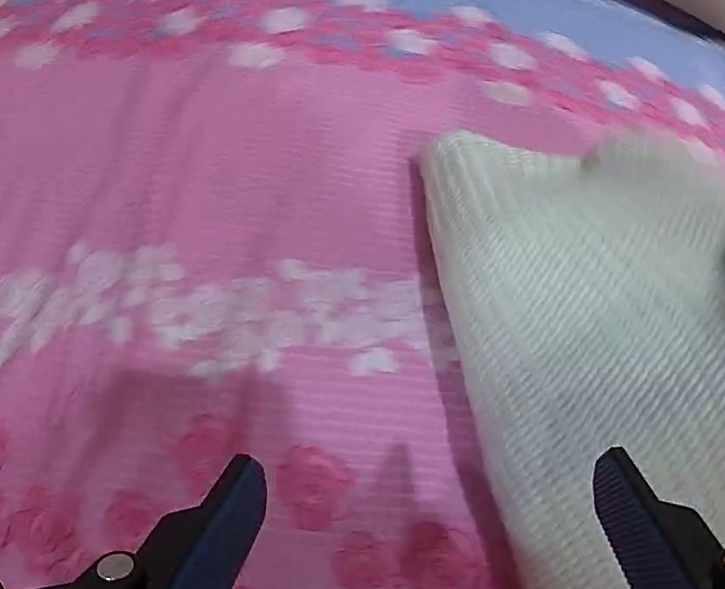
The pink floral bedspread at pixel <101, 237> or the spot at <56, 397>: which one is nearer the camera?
the spot at <56, 397>
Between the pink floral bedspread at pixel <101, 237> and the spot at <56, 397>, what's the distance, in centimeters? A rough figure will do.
9 cm
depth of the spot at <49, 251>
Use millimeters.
265 mm
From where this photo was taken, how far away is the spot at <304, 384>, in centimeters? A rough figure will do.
25 cm
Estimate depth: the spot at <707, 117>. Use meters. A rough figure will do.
0.44 m
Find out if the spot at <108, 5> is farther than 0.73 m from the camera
no
